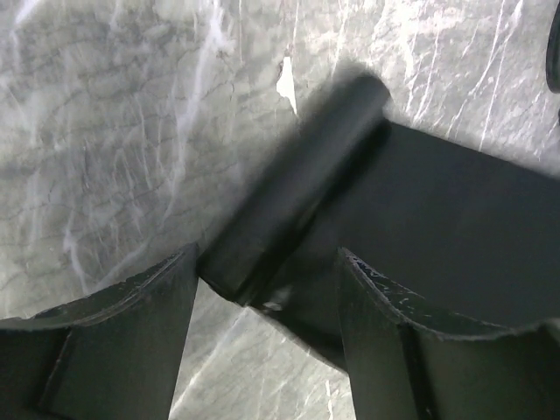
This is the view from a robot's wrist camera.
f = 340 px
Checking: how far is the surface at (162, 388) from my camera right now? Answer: 105 millimeters
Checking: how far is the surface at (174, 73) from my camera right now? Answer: 128 millimeters
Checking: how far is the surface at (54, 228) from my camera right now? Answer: 118 millimeters
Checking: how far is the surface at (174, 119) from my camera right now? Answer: 133 millimeters
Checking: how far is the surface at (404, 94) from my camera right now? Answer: 211 millimeters
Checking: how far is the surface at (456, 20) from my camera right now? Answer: 222 millimeters
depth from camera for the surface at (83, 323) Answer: 66 millimeters
